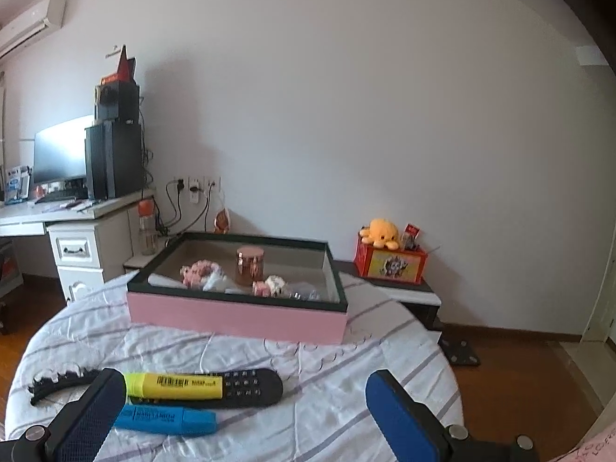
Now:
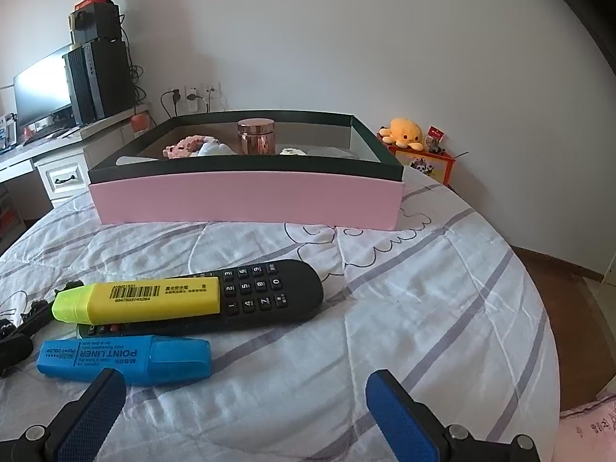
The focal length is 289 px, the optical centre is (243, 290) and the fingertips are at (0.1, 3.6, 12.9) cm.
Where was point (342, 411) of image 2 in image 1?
[288, 452]
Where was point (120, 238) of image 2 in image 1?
[149, 338]
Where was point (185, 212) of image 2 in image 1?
[195, 324]
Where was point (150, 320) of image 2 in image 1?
[181, 398]
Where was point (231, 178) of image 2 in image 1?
[230, 307]
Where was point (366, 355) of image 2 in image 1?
[305, 424]
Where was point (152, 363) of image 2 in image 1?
[184, 422]
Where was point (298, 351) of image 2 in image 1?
[265, 421]
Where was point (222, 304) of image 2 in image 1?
[224, 393]
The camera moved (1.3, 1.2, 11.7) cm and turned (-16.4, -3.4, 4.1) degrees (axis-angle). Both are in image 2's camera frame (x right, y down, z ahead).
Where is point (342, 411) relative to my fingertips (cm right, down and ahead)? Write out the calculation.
Same point in image 1: (288, 452)
Lens distortion: too large to triangulate
Depth by eye ≈ 11.4 cm
Right of the camera ≈ 4.4 cm
Down from the camera ≈ 5.4 cm
Offset = (right, down, depth) - fingertips = (4.4, 5.4, 11.4) - (0.1, 3.6, 12.9) = (4.3, 1.8, -1.5) cm
Between the fingers? maybe
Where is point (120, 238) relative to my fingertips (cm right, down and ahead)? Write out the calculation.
Same point in image 1: (149, 338)
Lens distortion: too large to triangulate
Depth by eye ≈ 23.1 cm
Right of the camera ≈ -10.7 cm
Down from the camera ≈ -4.5 cm
Offset = (right, down, depth) - fingertips = (-10.7, -4.5, 23.1) - (0.1, 3.6, 12.9) = (-10.8, -8.1, 10.2) cm
Between the fingers? no
